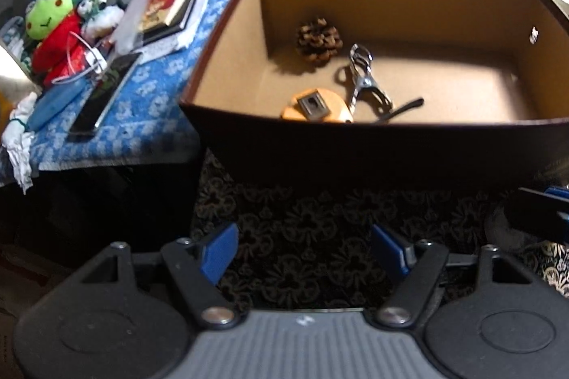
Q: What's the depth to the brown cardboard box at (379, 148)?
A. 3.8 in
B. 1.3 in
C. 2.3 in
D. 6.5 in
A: D
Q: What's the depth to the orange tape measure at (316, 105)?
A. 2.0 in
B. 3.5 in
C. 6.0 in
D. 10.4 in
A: D
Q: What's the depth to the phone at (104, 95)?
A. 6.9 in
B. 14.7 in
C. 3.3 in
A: B
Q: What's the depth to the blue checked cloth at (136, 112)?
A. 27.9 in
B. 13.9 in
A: B
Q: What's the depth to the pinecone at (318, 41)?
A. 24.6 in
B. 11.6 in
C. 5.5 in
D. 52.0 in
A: B
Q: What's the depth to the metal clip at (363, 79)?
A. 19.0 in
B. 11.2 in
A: B
